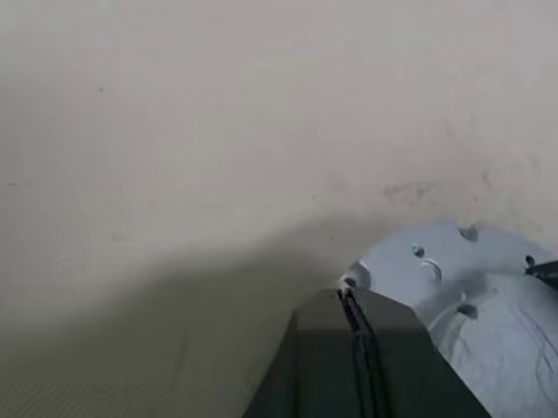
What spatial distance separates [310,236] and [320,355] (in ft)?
0.271

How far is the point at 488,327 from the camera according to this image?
109mm

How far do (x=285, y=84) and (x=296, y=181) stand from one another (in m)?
0.034

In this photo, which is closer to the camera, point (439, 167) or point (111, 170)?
point (111, 170)

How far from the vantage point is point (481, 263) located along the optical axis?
12.1cm

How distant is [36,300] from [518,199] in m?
0.152

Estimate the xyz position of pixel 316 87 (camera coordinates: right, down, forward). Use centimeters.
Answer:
(1.1, -3.6, 18.7)

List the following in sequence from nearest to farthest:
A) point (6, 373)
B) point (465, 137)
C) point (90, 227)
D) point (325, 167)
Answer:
point (6, 373) → point (90, 227) → point (325, 167) → point (465, 137)

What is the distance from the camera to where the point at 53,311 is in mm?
113

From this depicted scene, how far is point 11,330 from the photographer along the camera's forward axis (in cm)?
10.8

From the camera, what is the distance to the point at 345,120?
0.185m

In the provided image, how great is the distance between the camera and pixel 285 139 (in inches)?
6.66

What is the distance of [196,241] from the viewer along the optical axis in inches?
5.36

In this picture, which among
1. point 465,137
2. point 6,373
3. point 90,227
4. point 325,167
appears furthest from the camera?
point 465,137

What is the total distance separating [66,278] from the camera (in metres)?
0.118

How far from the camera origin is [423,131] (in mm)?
198

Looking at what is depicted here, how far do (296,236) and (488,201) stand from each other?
75 mm

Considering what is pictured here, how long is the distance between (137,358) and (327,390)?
5.8 centimetres

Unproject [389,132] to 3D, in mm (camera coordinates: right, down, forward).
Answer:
(34, -23, 191)

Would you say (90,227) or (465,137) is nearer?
(90,227)

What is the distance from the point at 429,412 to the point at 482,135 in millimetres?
164

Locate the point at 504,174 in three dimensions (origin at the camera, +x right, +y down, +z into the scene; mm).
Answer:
(75, -11, 204)

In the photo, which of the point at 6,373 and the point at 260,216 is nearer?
the point at 6,373
